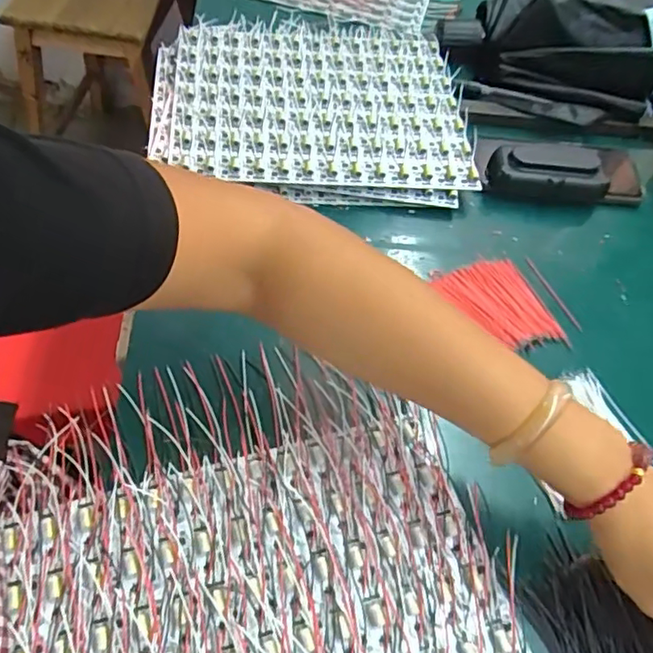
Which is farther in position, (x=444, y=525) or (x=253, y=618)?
(x=444, y=525)

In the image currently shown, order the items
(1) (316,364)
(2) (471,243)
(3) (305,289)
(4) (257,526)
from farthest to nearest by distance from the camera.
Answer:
(2) (471,243) → (1) (316,364) → (4) (257,526) → (3) (305,289)

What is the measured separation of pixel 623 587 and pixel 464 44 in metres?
0.577

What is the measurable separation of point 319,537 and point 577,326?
0.940 feet

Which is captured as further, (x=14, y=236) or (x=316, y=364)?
(x=316, y=364)

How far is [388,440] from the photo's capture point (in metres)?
0.413

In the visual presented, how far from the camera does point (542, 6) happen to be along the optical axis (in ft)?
2.038

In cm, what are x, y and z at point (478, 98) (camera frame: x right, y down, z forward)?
(16.0, -24.4, 64.3)

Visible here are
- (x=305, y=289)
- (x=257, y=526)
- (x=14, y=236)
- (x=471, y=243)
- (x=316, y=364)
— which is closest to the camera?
(x=14, y=236)

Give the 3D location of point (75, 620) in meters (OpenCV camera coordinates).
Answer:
(-0.146, 0.171, 0.316)

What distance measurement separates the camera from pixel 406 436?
418mm

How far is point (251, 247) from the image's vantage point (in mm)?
308

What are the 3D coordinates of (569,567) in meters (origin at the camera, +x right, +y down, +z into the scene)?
(0.155, 0.157, 0.383)

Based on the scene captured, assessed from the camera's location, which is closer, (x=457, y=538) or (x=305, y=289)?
(x=305, y=289)

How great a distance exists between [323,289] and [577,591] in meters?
0.252

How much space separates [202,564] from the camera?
34.8 centimetres

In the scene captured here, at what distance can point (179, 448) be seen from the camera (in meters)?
0.378

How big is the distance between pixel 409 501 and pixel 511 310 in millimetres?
185

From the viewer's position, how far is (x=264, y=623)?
33.4 centimetres

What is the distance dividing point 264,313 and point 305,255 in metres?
0.045

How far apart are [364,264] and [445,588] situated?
211 millimetres

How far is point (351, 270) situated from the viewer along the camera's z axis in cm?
31.4

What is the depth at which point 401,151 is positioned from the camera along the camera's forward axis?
0.563 meters
